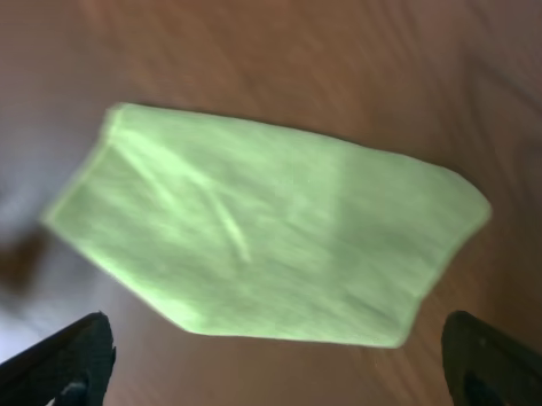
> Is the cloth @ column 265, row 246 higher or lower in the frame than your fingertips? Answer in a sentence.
The cloth @ column 265, row 246 is higher in the frame.
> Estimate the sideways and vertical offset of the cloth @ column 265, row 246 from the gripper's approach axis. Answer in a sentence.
The sideways and vertical offset from the gripper's axis to the cloth @ column 265, row 246 is 0.7 centimetres left and 9.1 centimetres down.
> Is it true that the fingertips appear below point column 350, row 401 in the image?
No.
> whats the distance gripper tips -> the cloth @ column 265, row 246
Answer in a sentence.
The gap between the jaw tips and the cloth is about 22.0 centimetres.
